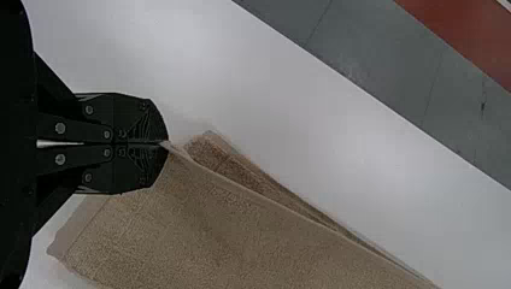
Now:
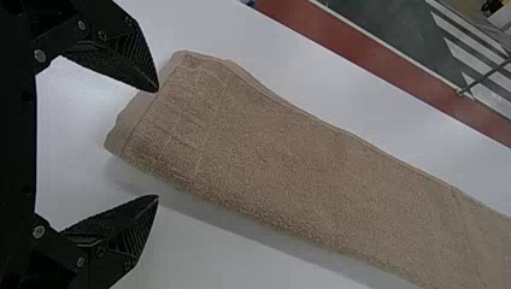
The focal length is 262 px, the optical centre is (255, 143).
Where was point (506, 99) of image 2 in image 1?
out of view
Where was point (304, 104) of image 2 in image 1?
[297, 175]
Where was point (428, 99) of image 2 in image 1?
out of view
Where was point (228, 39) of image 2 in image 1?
[229, 83]
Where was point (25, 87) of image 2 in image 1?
on the gripper
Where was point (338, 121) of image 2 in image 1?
[334, 198]
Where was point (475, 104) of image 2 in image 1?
out of view
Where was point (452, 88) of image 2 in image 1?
out of view
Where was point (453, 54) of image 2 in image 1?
out of view
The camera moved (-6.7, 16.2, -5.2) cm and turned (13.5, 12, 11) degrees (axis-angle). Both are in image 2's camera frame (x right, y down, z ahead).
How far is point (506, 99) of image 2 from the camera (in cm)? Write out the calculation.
In image 1: out of view, so can't triangulate
Estimated depth ≈ 359.0 cm
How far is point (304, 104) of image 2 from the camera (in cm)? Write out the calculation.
In image 1: (297, 175)
Lens distortion: small
With the camera's turn undone = (297, 175) rotated by (-13.5, -12, -11) degrees = (254, 236)
Parallax in y = 236 - 104 = 132 px
Pixels from centre = 236 - 143 = 93 px
Depth = (focal length · move down - pixels from centre · move ahead) / parallax = (262 · 16.2 - 93 · (-5.2)) / 132 = (4244.4 - (-483.6)) / 132 = 4728 / 132 = 35.8 cm
